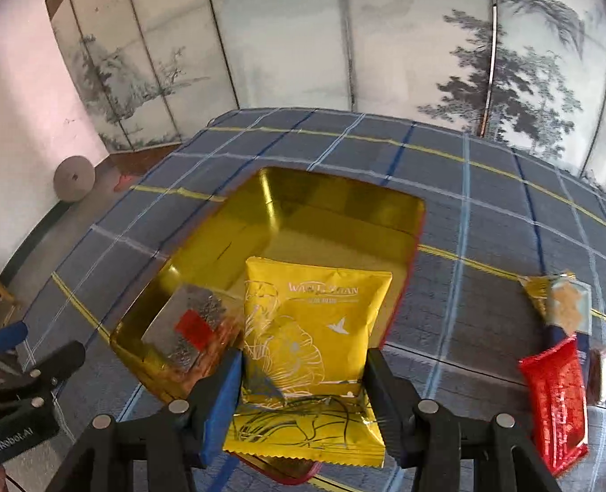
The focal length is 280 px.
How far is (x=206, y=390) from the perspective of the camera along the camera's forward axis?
0.077m

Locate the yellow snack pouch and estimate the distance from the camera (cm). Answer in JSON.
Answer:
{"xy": [312, 328], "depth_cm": 10.8}

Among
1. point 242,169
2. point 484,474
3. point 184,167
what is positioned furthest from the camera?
point 184,167

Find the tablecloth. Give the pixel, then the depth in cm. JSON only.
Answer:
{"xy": [463, 310], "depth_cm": 19.7}

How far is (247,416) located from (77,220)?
2.568m

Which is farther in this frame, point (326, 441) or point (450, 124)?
point (450, 124)

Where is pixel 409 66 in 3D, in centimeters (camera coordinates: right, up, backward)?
(35.4, 62.2, -73.3)

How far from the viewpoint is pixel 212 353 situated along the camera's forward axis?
17.8 centimetres

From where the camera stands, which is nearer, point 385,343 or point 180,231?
point 385,343

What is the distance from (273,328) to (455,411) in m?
0.146

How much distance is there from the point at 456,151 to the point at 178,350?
46.1 cm

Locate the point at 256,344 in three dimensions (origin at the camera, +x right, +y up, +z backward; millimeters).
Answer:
(-19, -40, -106)

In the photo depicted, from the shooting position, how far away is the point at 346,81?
888 mm

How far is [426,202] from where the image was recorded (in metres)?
0.296

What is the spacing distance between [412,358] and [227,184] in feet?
1.043

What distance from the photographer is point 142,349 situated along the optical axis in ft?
0.628

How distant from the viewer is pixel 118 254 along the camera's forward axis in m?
0.306

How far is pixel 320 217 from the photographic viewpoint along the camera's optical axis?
28.9cm

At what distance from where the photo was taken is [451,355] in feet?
0.566
